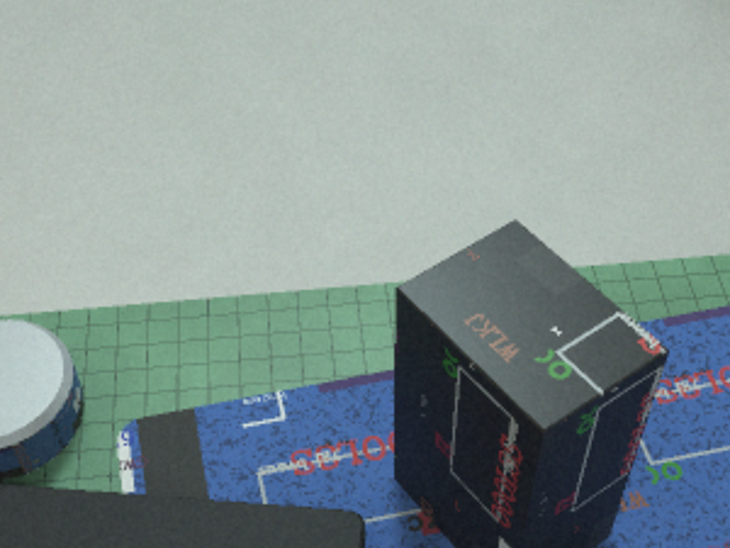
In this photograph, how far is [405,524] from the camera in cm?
54.0

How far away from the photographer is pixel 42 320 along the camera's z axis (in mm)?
635

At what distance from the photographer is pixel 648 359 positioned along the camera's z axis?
425 millimetres

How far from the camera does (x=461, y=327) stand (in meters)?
0.44

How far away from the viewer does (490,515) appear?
18.80 inches

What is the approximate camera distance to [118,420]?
587 mm

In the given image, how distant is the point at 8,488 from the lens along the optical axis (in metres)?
0.54
